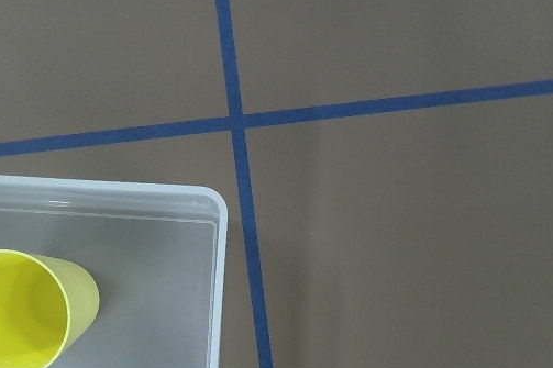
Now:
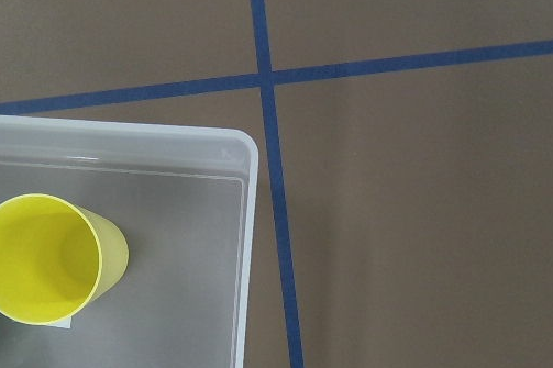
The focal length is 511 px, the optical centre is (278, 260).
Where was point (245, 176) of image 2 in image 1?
[217, 222]
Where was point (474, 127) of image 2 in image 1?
[443, 170]
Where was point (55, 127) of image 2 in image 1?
[20, 185]
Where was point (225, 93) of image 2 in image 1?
[196, 137]
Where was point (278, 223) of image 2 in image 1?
[251, 266]
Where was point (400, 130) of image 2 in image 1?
[371, 172]
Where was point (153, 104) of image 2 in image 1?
[123, 148]
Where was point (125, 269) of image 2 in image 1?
[97, 313]
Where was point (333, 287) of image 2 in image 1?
[306, 328]
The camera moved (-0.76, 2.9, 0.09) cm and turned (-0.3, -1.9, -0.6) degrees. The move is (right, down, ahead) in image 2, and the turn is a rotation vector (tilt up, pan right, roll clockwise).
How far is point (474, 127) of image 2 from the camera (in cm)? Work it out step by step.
Match in image 1: (443, 170)
Lens distortion: small
Corrected for the turn = (443, 170) rotated by (0.3, 1.9, 0.6) degrees = (463, 168)
Parallax in y = 168 - 127 = 41 px
Pixels from centre = 168 - 260 = -92 px
Depth = (focal length * move down - pixels from centre * move ahead) / parallax = (511 * 2.9 - (-92) * 0.09) / 41 = (1481.9 - (-8.28)) / 41 = 1490.18 / 41 = 36.3 cm
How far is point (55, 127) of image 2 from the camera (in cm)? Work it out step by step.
Match in image 1: (20, 185)
Lens distortion: small
Corrected for the turn = (20, 185) rotated by (0.3, 1.9, 0.6) degrees = (42, 181)
Parallax in y = 181 - 127 = 54 px
Pixels from centre = 181 - 260 = -79 px
Depth = (focal length * move down - pixels from centre * move ahead) / parallax = (511 * 2.9 - (-79) * 0.09) / 54 = (1481.9 - (-7.11)) / 54 = 1489.01 / 54 = 27.6 cm
